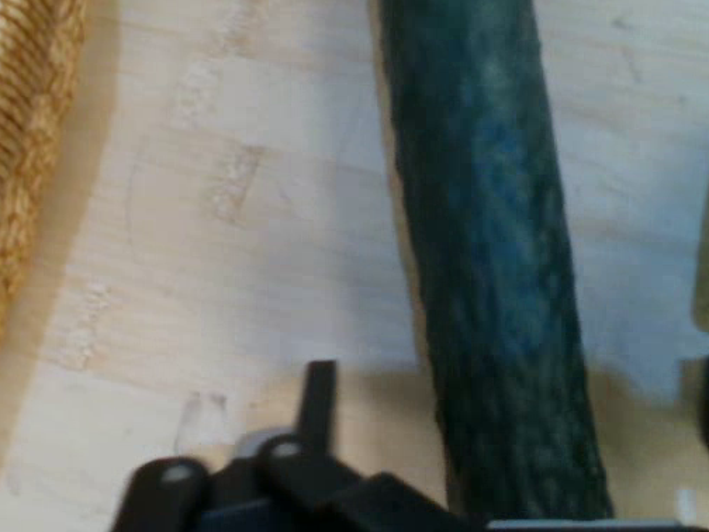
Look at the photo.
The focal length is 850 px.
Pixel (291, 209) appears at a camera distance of 22.8 cm.
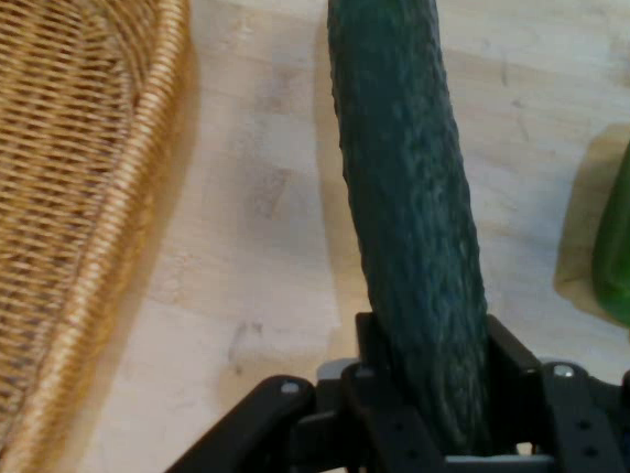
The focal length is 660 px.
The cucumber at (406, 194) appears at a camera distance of 15.6 cm.
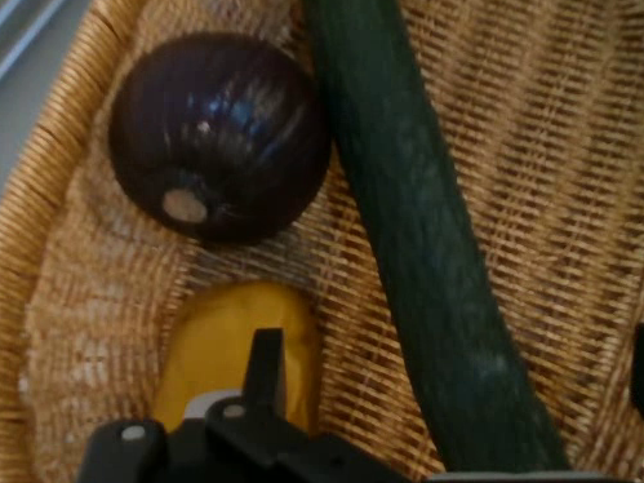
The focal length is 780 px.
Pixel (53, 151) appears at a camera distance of 27.5 cm.
